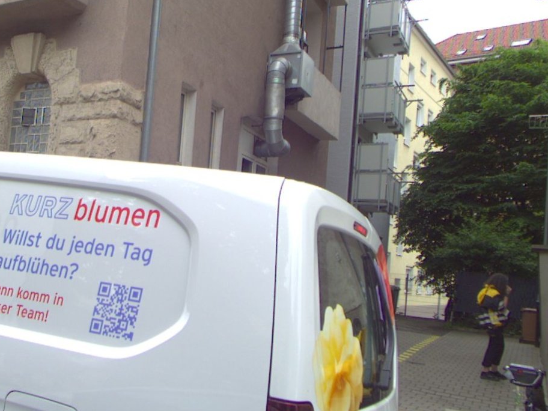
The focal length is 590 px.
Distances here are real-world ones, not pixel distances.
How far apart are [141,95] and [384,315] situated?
621 cm

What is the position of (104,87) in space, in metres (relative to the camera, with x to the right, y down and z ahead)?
(-2.19, -1.48, 7.47)

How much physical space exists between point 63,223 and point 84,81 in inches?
253

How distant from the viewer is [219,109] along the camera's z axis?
33.6ft

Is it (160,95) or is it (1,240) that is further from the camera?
(160,95)

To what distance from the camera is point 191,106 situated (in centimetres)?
930

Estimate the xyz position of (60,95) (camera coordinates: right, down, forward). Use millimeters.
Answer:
(-2911, -1464, 7782)

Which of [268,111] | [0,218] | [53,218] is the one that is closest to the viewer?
[53,218]

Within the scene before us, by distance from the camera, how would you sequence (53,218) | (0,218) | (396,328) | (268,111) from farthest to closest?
(268,111) → (396,328) → (0,218) → (53,218)

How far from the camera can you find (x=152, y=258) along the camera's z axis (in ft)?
5.71

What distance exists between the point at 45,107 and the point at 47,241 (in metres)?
7.12

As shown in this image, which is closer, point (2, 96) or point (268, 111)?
point (2, 96)

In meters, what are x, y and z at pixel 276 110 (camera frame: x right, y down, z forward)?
(-0.01, -1.67, 11.16)

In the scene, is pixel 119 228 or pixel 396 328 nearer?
pixel 119 228

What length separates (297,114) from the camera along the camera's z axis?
12.7m

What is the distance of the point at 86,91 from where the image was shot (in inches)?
300

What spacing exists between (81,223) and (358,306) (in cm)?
95

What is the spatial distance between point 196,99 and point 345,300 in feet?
25.7

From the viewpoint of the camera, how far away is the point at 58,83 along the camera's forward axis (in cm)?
781

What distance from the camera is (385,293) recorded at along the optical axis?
2215 mm

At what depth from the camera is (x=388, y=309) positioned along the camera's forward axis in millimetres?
2206

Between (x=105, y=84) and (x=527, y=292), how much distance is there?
1572 centimetres

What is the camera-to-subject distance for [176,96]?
8.68 metres
